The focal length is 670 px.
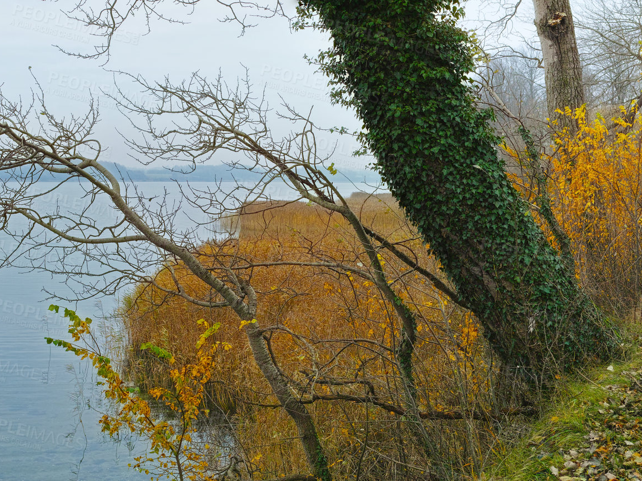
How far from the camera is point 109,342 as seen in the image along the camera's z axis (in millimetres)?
12370

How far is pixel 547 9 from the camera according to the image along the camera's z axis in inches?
333

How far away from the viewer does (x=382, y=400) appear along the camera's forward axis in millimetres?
6312

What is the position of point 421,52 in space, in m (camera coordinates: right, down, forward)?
(0.87, -1.60, 5.68)

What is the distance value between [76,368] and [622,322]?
9.43 meters

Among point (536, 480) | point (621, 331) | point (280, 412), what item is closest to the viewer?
point (536, 480)

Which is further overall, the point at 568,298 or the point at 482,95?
the point at 482,95

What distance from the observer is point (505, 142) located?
710 cm

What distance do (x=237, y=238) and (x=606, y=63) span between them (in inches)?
545

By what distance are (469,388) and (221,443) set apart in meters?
3.00

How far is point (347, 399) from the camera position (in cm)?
589

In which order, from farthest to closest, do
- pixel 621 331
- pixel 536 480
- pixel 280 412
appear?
pixel 280 412
pixel 621 331
pixel 536 480

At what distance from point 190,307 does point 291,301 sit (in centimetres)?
233

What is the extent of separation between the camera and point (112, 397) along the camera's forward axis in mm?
6098

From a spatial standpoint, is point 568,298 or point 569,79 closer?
point 568,298

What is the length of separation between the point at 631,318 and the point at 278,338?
488cm

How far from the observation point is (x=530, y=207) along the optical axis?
6581mm

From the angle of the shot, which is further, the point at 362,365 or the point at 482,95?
the point at 482,95

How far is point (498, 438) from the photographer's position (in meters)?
5.24

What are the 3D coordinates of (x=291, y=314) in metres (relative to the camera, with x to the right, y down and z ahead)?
(-0.43, 1.18, 10.94)

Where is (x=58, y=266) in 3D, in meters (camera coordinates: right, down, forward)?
(-1.96, 0.19, 5.52)

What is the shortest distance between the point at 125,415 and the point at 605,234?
5568 mm

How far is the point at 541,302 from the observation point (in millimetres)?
6020
